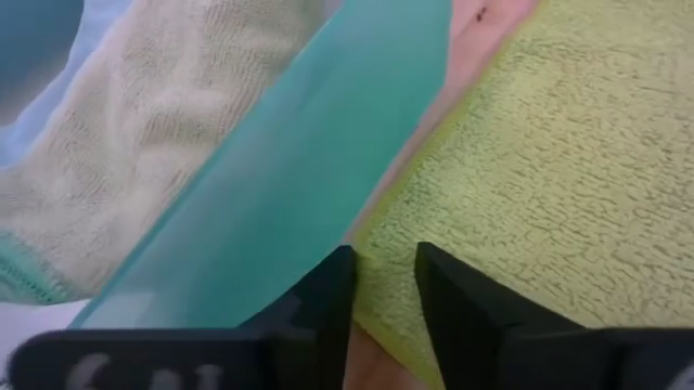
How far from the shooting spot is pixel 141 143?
129 millimetres

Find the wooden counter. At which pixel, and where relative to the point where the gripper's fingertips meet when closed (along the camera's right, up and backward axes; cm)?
(488,44), offset (4.8, 8.3, -3.7)

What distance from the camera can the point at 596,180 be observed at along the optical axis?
0.105m

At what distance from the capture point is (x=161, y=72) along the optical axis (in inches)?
5.32

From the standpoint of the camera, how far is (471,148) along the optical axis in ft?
0.406

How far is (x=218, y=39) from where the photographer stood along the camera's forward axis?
129 mm

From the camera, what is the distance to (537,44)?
0.456 feet

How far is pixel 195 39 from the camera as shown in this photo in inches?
5.19

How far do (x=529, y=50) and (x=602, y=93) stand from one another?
3.3 centimetres

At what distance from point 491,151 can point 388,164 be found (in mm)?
36

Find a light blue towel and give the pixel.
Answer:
(99, 27)

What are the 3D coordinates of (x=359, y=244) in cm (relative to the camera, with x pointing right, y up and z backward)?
(0.3, -1.5, -11.8)

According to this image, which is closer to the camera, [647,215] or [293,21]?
[647,215]

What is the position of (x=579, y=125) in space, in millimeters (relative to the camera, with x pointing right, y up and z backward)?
(77, 25, -116)

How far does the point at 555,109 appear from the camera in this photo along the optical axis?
12.2 centimetres

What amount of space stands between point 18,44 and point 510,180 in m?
0.289

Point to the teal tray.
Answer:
(316, 184)

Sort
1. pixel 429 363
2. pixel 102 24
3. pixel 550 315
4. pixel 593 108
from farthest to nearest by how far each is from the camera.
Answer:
pixel 102 24 > pixel 593 108 > pixel 429 363 > pixel 550 315

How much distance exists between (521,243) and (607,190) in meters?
0.030

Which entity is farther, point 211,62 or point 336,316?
point 211,62

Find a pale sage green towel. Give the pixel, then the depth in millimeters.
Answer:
(531,173), 113 millimeters
